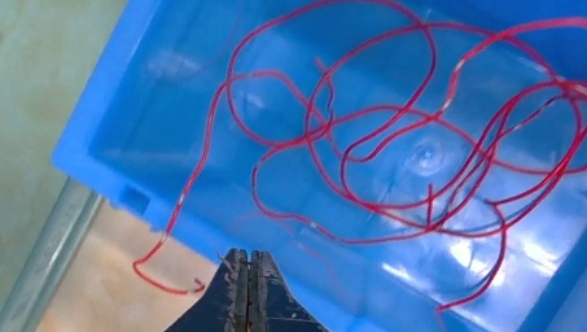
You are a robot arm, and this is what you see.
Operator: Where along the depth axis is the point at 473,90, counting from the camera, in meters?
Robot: 0.286
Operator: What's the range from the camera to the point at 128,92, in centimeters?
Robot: 20.6
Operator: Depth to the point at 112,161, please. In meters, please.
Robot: 0.206
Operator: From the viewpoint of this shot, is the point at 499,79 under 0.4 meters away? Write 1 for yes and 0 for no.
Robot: 1
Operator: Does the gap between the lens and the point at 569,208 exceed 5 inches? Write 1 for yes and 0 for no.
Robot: 1
